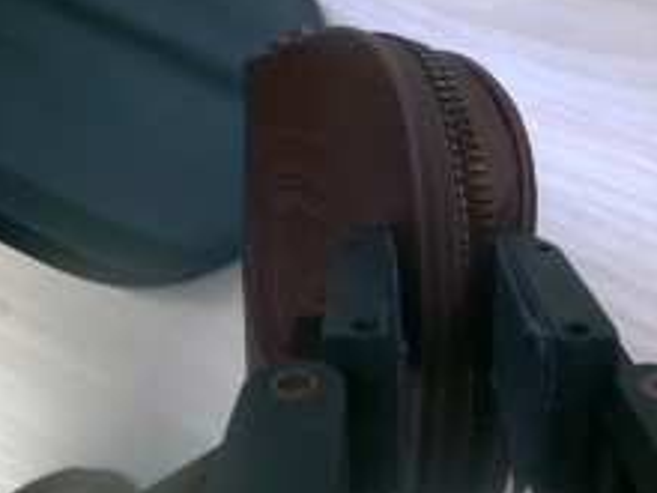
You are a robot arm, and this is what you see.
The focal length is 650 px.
Figure out whether the round brown zip pouch @ x=380, y=186 or the spot at pixel x=213, y=291 is nearer the camera. Answer: round brown zip pouch @ x=380, y=186
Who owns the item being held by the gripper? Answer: I can't tell from the photo who owns it.
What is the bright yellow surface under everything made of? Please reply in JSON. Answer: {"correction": "The surface is not bright yellow; it is pale and whitish with faint streaks.", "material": "can't be told for certain"}
How far is the spot at pixel x=473, y=135 to the round brown zip pouch @ x=380, y=186 in cm? Leave out the unit. Answer: 1.8
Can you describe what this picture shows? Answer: A dark gripper's two jaws are on either side of a rounded brown pouch with a metal zipper, above a pale surface with a dark blue-green object at the upper left.
What's the camera depth reading for the spot at pixel x=114, y=243 in cm? Leave out the unit. Answer: 28.3
Check if the spot at pixel x=159, y=249 is closer to camera than the spot at pixel x=344, y=118. Answer: No
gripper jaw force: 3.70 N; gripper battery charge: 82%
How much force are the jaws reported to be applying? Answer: The jaws are reported to be applying 3.70 N.
